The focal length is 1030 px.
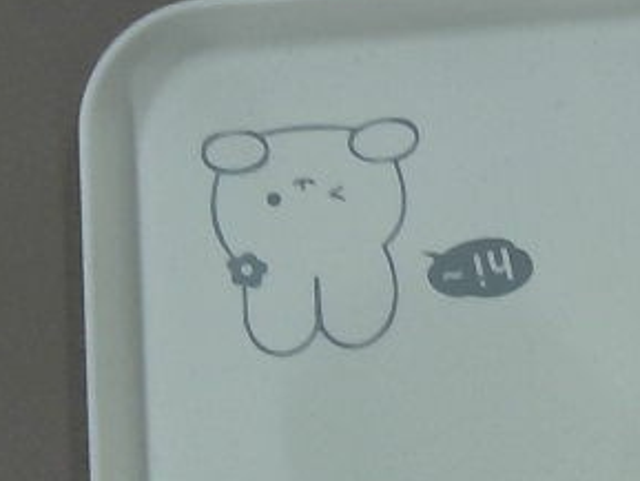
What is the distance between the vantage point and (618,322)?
273 mm

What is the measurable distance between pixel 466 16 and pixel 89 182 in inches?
4.37

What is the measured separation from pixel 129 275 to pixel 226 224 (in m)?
0.029

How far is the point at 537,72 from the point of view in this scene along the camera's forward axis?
278mm

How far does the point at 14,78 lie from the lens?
0.992ft

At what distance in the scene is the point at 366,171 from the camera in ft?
0.933

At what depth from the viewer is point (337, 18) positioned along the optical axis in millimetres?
283

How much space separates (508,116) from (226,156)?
0.257 ft

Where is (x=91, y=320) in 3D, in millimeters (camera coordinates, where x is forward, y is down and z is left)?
(285, 20, 59)

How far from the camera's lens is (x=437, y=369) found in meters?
0.280

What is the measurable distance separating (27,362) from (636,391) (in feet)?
0.543

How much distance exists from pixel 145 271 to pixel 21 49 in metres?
0.073

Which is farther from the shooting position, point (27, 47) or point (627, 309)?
point (27, 47)

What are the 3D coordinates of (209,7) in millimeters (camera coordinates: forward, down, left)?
(282, -63, 30)

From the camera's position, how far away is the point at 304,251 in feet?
0.939

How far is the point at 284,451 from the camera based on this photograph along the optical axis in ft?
0.938

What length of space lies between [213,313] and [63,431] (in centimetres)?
5.1

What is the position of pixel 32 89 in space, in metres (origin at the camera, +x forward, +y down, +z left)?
(0.301, -0.043, 0.080)

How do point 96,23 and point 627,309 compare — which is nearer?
point 627,309

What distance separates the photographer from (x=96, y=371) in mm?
288
